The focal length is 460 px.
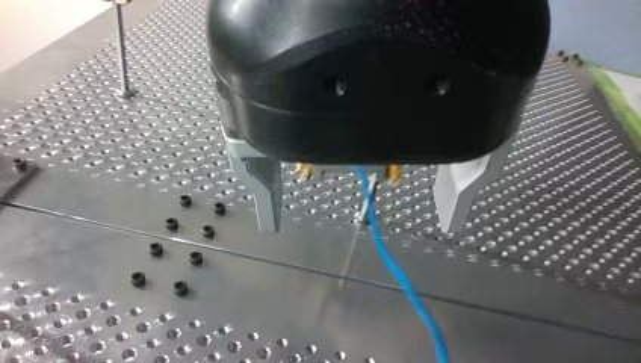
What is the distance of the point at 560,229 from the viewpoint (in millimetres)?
466

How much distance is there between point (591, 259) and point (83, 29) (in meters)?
0.671

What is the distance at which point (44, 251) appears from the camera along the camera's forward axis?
1.091 ft

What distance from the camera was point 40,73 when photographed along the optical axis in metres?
0.521

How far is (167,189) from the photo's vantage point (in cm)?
40.8

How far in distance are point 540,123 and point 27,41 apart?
696 millimetres

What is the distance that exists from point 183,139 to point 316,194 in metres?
0.151

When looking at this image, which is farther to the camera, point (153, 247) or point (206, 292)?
point (153, 247)

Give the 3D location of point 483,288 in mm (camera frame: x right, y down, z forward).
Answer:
(131, 80, 382)

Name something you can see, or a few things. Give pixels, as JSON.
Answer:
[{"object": "blue cable", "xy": [396, 273]}]

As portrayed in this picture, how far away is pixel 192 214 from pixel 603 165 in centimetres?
51.4

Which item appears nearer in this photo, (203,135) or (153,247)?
(153,247)

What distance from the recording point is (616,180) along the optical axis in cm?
56.6

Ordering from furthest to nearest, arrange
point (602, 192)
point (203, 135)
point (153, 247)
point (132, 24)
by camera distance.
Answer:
point (132, 24) → point (602, 192) → point (203, 135) → point (153, 247)

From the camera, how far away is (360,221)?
419mm

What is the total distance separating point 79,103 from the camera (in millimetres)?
487

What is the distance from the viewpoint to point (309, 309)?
334mm

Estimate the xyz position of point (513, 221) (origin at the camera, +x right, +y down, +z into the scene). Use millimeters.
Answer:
(190, 30, 463)
